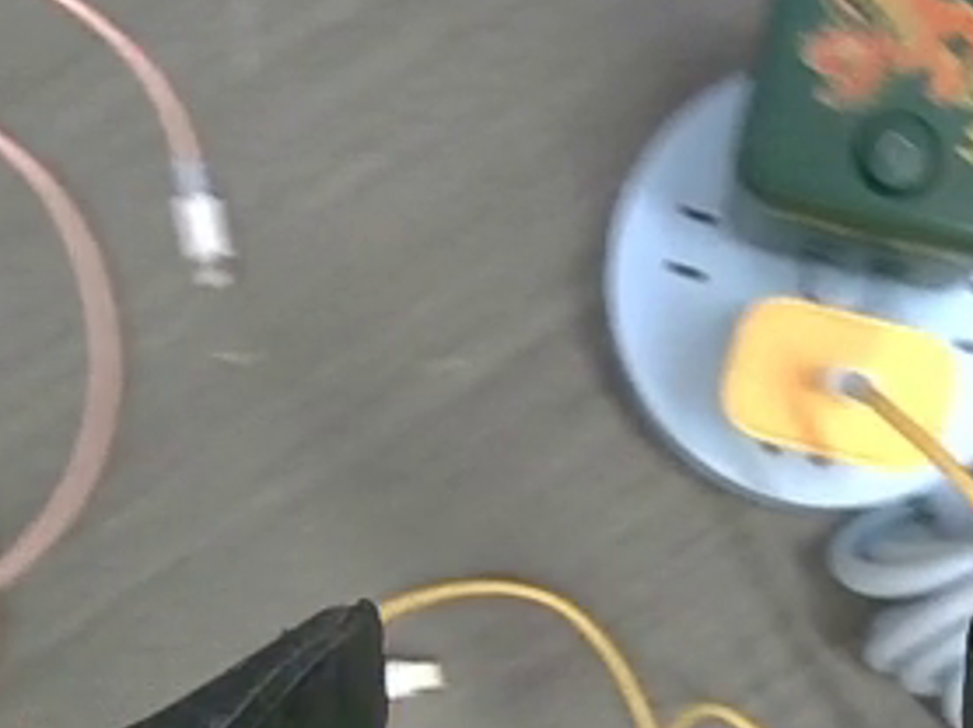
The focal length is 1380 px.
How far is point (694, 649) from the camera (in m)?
0.332
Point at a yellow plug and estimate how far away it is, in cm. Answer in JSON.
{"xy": [796, 355], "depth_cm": 25.7}
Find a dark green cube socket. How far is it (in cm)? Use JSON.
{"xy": [918, 57], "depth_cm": 23.9}
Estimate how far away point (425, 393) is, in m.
0.327
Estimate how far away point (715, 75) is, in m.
0.330
